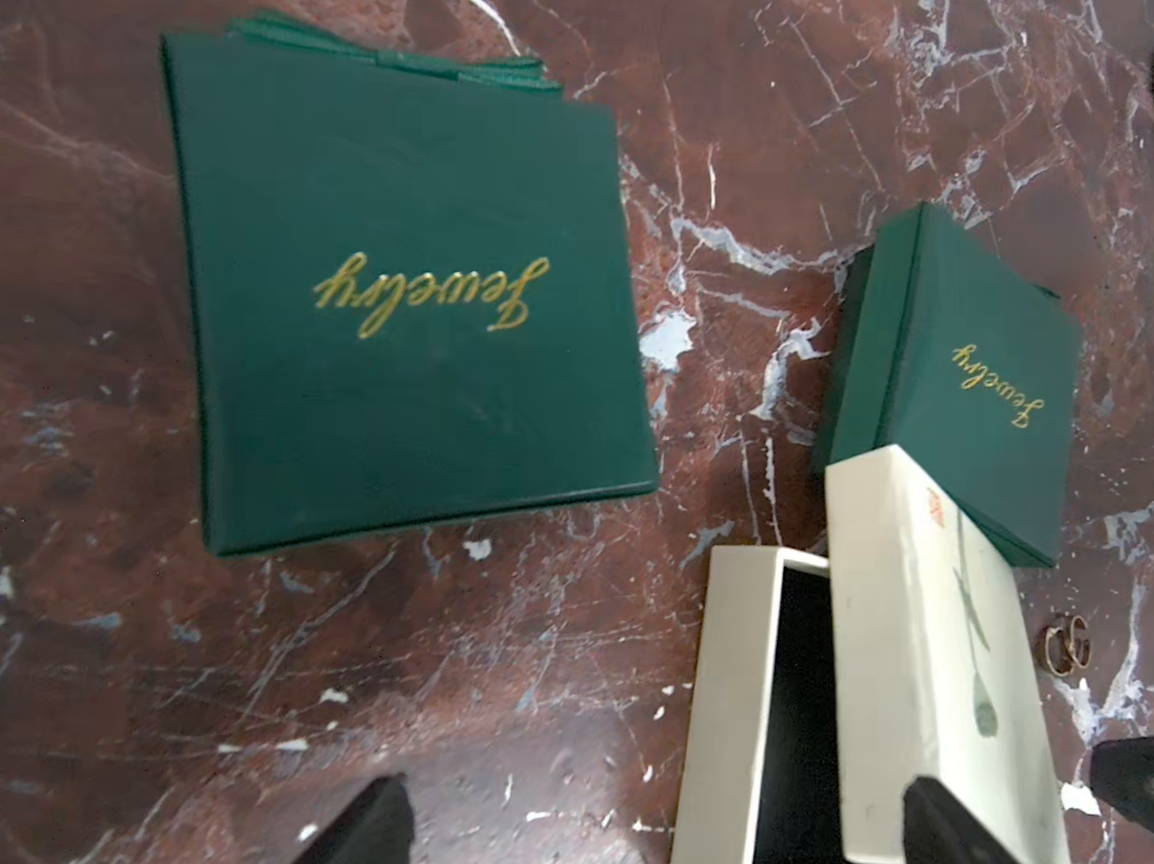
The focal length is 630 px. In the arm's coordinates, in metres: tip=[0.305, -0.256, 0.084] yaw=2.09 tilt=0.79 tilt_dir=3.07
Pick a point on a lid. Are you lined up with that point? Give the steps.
Lid: pixel (939, 702)
Going straight down, the gripper lands at: (520, 718)
Error right in the picture: about 0.074 m
Error up in the picture: about 0.007 m
Picture right, in the arm's axes = (cos(yaw), sin(yaw)) = (cos(2.09), sin(2.09)) = (-0.496, 0.868)
Picture up, in the arm's axes = (-sin(yaw), cos(yaw)) = (-0.868, -0.496)
Move = error right * picture right + error up * picture up = 0.074 * (-0.496, 0.868) + 0.007 * (-0.868, -0.496) = (-0.043, 0.061) m
Goal = tip + move = (0.305, -0.256) + (-0.043, 0.061) = (0.262, -0.195) m
Distance to move = sqrt((-0.043)^2 + 0.061^2) = 0.075 m
Lined up (within 0.02 m)? 0.075 >= 0.02, so no
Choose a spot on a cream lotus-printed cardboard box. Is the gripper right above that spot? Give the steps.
Cream lotus-printed cardboard box: pixel (864, 655)
Going straight down, the gripper lands at: (520, 718)
Error right in the picture: about 0.068 m
Error up in the picture: about 0.015 m
Picture right, in the arm's axes = (cos(yaw), sin(yaw)) = (cos(2.09), sin(2.09)) = (-0.496, 0.868)
Picture up, in the arm's axes = (-sin(yaw), cos(yaw)) = (-0.868, -0.496)
Move = error right * picture right + error up * picture up = 0.068 * (-0.496, 0.868) + 0.015 * (-0.868, -0.496) = (-0.047, 0.052) m
Goal = tip + move = (0.305, -0.256) + (-0.047, 0.052) = (0.258, -0.204) m
Distance to move = sqrt((-0.047)^2 + 0.052^2) = 0.070 m
Lined up (within 0.02 m)? 0.070 >= 0.02, so no
